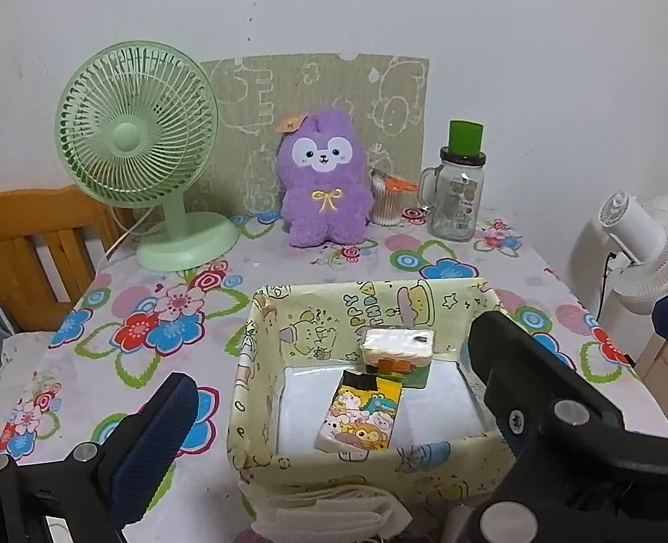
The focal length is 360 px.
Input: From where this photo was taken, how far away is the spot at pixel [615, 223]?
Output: approximately 54.8 centimeters
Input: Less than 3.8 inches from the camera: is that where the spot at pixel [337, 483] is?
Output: no
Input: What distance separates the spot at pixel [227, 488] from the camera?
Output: approximately 22.9 centimeters
